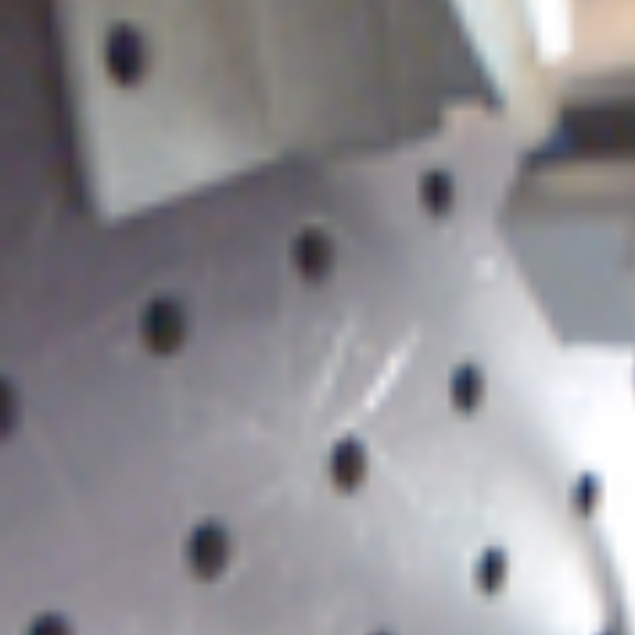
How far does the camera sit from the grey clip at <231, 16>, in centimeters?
The grey clip at <231, 16> sits about 14.4 centimeters away.

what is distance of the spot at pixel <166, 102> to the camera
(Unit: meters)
Looks like 0.139 meters.

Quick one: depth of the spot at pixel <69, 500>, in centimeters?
Estimated at 14.0 centimeters.

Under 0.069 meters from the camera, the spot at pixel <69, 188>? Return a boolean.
false

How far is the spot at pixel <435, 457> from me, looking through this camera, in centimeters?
Close to 17.5 centimeters.

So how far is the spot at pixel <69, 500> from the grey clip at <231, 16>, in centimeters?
Around 5.1 centimeters, point to point.

